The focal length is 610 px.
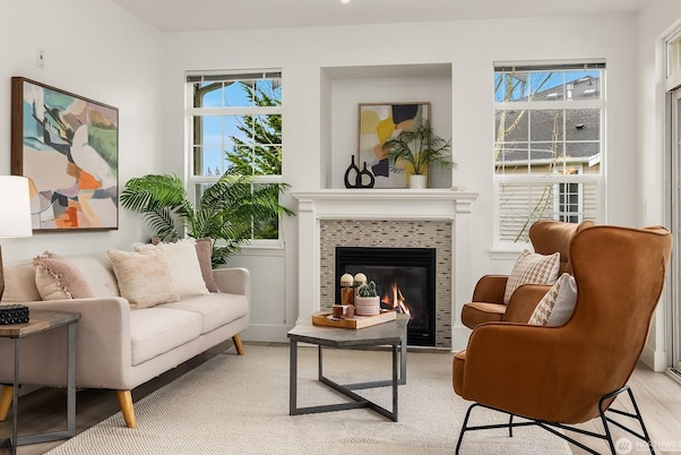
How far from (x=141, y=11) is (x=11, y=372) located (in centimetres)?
304

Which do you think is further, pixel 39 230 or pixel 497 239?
pixel 497 239

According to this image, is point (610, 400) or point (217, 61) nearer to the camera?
point (610, 400)

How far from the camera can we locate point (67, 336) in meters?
3.06

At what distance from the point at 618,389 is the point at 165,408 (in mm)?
2339

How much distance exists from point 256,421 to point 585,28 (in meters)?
3.93

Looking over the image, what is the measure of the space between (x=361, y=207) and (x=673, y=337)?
250 cm

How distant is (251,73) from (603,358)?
13.4 feet

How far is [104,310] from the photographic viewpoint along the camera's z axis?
305 centimetres

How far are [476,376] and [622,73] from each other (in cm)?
345

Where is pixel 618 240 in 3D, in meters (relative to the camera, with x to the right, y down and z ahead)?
(1.02, 0.05, 2.26)

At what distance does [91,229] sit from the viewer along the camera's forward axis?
432cm

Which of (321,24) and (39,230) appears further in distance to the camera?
(321,24)

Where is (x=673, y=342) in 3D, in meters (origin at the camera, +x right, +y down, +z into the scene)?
(2.32, 0.80, 4.29)

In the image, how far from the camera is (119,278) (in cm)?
386

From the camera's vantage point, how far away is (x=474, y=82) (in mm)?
5063

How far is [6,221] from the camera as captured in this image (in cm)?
288

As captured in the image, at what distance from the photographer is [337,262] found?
17.4ft

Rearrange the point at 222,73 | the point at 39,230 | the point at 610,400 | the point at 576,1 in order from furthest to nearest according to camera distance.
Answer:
the point at 222,73 → the point at 576,1 → the point at 39,230 → the point at 610,400

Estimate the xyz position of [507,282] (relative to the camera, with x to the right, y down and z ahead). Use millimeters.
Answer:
(1162, 382, 4286)

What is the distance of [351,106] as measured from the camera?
18.4ft

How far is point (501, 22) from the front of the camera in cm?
502

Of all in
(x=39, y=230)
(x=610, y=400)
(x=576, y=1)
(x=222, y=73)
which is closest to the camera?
(x=610, y=400)
